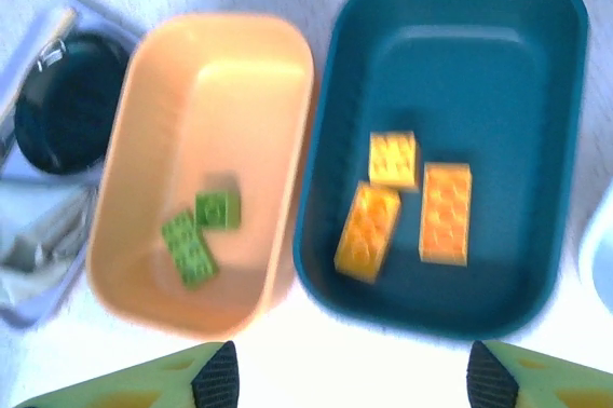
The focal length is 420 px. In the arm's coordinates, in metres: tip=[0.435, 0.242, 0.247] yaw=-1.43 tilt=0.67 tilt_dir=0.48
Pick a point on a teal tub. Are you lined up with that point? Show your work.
Teal tub: pixel (475, 62)
Where the gripper would land if lowered straight down: (431, 301)
Gap right in the picture ≈ 0.041 m
Gap up in the picture ≈ 0.183 m
Picture right, in the arm's axes = (cos(yaw), sin(yaw)) = (cos(-1.43), sin(-1.43)) = (0.140, -0.990)
Picture up, in the arm's axes = (-sin(yaw), cos(yaw)) = (0.990, 0.140)
Move = gap right * picture right + gap up * picture up = 0.041 * (0.140, -0.990) + 0.183 * (0.990, 0.140) = (0.187, -0.015) m
New position = tip + move = (0.435, 0.242) + (0.187, -0.015) = (0.622, 0.227) m
Length of the move = sqrt(0.187^2 + (-0.015)^2) = 0.188 m
Lined up (within 0.02 m)? 0.188 >= 0.02, so no
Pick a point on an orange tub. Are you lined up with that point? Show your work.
Orange tub: pixel (200, 105)
Where the gripper would land if lowered straight down: (431, 301)
Gap right in the picture ≈ -0.204 m
Gap up in the picture ≈ 0.176 m
Picture right, in the arm's axes = (cos(yaw), sin(yaw)) = (cos(-1.43), sin(-1.43)) = (0.140, -0.990)
Picture up, in the arm's axes = (-sin(yaw), cos(yaw)) = (0.990, 0.140)
Move = gap right * picture right + gap up * picture up = -0.204 * (0.140, -0.990) + 0.176 * (0.990, 0.140) = (0.146, 0.227) m
New position = tip + move = (0.435, 0.242) + (0.146, 0.227) = (0.581, 0.469) m
Length of the move = sqrt(0.146^2 + 0.227^2) = 0.270 m
Lined up (within 0.02 m)? 0.270 >= 0.02, so no
